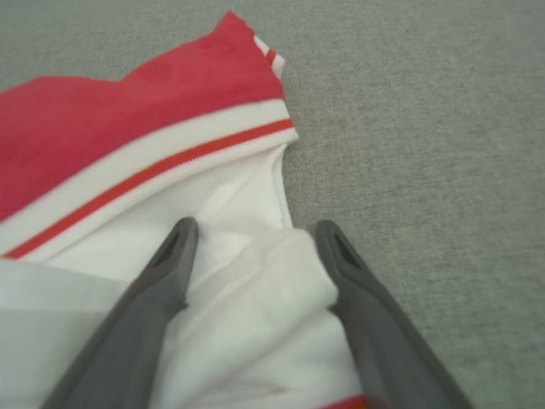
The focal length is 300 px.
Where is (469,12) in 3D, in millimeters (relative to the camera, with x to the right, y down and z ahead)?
(104, -102, 164)

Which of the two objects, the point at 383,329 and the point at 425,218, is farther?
the point at 425,218

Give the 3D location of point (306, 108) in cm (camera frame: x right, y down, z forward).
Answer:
(1.3, -3.9, 12.4)

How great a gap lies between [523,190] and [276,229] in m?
0.083

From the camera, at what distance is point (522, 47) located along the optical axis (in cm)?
14.7

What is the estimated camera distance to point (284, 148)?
111 mm

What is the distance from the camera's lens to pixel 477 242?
0.313 ft

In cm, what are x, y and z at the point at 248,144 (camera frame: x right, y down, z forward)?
(-0.9, -2.1, 10.7)

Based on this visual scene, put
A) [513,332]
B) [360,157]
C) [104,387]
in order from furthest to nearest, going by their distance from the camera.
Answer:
1. [360,157]
2. [513,332]
3. [104,387]

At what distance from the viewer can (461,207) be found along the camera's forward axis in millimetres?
101

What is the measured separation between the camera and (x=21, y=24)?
17.5 centimetres

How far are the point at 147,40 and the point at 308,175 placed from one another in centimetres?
11.9

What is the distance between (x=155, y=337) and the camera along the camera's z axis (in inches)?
2.75

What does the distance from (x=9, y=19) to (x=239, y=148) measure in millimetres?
211

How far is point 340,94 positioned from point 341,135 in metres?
0.024

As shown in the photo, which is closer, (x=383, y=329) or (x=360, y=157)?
(x=383, y=329)

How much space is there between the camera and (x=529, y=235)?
0.097 metres

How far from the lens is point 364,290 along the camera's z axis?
0.076 meters

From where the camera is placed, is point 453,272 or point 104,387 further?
point 453,272

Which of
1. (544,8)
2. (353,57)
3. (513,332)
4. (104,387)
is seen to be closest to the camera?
(104,387)

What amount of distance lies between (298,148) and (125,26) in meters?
0.134

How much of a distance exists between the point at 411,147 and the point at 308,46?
73 millimetres

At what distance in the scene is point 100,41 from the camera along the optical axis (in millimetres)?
155
